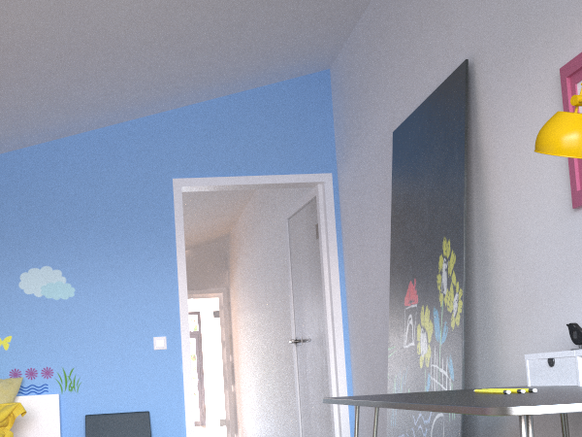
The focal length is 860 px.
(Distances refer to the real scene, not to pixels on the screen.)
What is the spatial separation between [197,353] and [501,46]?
9088 mm

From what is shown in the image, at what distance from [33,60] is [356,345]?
2.54 meters

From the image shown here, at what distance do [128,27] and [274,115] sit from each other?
5.59ft

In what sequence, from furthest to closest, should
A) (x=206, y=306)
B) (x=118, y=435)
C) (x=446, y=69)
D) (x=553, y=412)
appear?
(x=206, y=306)
(x=118, y=435)
(x=446, y=69)
(x=553, y=412)

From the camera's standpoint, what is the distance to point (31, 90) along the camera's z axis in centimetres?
449

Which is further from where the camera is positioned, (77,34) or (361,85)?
(361,85)

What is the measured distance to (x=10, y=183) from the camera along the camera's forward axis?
529 cm

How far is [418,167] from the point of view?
13.0 feet

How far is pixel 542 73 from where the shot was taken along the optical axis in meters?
2.95

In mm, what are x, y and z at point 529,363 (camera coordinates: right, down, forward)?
(706, 433, 2600)

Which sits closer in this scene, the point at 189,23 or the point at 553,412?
the point at 553,412

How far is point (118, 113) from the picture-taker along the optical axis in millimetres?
5298

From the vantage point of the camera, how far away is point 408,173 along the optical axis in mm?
4096

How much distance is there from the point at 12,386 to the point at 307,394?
214 cm

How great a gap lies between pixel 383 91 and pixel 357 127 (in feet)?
1.78

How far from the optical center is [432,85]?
13.0ft

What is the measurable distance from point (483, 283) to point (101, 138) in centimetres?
291

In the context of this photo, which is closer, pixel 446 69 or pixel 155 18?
pixel 446 69

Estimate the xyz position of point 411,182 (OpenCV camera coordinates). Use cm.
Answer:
(55, -16, 404)

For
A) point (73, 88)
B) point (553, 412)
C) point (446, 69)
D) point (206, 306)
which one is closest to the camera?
point (553, 412)

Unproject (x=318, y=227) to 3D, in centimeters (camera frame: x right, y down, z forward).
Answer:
(18, 6, 570)

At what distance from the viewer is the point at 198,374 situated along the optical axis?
11705 millimetres

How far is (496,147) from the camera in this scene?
130 inches
